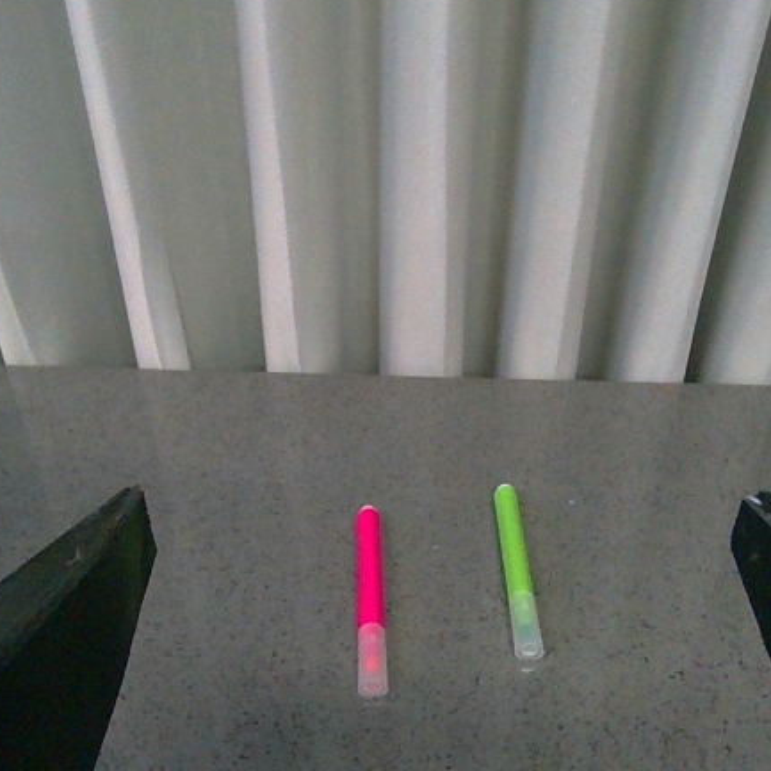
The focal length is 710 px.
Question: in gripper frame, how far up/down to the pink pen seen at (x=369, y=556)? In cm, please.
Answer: 26.0 centimetres down

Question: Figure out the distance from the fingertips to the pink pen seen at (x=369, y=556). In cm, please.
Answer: 35.4 centimetres

